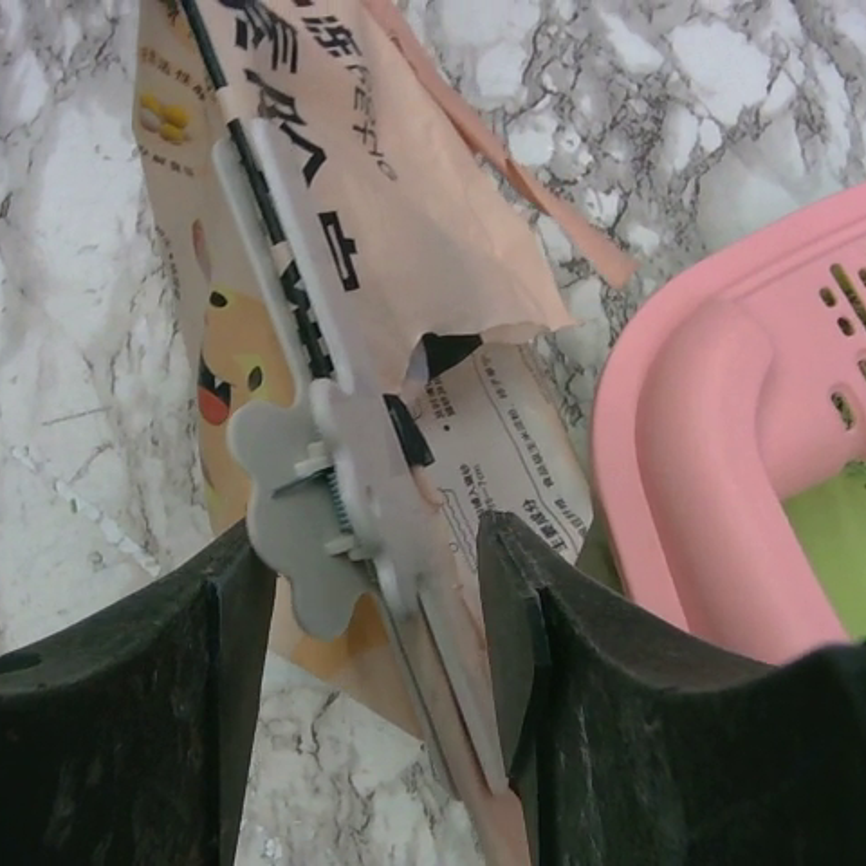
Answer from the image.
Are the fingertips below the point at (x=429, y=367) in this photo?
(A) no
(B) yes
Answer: (B)
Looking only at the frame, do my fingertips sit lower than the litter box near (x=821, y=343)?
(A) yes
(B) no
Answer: (A)
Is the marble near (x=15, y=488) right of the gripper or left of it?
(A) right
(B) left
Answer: (B)
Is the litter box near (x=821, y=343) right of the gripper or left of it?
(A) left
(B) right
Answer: (B)
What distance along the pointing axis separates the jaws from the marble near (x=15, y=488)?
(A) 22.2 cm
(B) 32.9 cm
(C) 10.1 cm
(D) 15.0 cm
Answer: (C)
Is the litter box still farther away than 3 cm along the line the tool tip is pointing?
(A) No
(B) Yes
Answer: (B)
